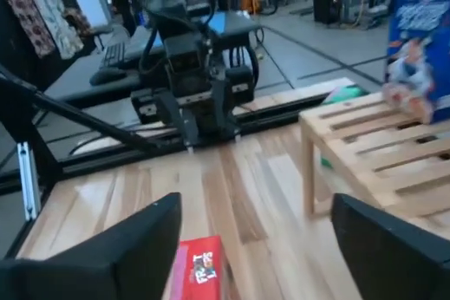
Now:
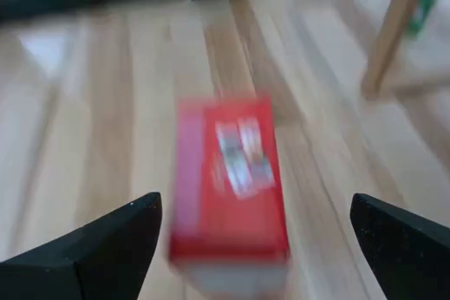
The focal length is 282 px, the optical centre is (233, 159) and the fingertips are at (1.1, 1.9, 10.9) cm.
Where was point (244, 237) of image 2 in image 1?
out of view
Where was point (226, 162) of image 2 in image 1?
[196, 271]
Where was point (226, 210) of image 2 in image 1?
[193, 289]
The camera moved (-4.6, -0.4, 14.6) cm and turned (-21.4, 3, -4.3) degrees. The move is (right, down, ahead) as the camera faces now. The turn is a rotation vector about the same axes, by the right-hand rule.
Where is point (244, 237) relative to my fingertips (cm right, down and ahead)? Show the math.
In image 1: out of view, so can't triangulate
Depth ≈ 8.8 cm
Right of the camera = (x - centre x) * depth / focal length = (244 - 233) * 8.8 / 282 = 0.3 cm
Down from the camera = (y - centre y) * depth / focal length = (237 - 159) * 8.8 / 282 = 2.4 cm
From the fingertips = (right, down, depth) - fingertips = (0.3, 2.4, 8.8) - (1.1, 1.9, 10.9) = (-0.8, 0.5, -2.1) cm
Would closing now pinch that exact spot? yes
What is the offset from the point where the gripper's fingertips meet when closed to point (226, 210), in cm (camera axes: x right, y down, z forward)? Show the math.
In image 1: (193, 289)
Lens distortion: small
Corrected for the turn = (193, 289) rotated by (21.4, -3, 4.3) degrees = (177, 173)
Shift in x = 177 - 226 = -49 px
Pixels from centre = 177 - 233 = -56 px
Depth = (focal length * move right - pixels from centre * move ahead) / shift = (282 * (-4.6) - (-56) * 14.6) / (-49) = (-1297.2 - (-817.6)) / (-49) = -479.6 / (-49) = 9.8 cm
Right of the camera = (x - centre x) * depth / focal length = (226 - 233) * 9.8 / 282 = -0.2 cm
Down from the camera = (y - centre y) * depth / focal length = (210 - 159) * 9.8 / 282 = 1.8 cm
From the fingertips = (right, down, depth) - fingertips = (-0.2, 1.8, 9.8) - (1.1, 1.9, 10.9) = (-1.3, -0.1, -1.1) cm
Would closing now pinch that exact spot? yes
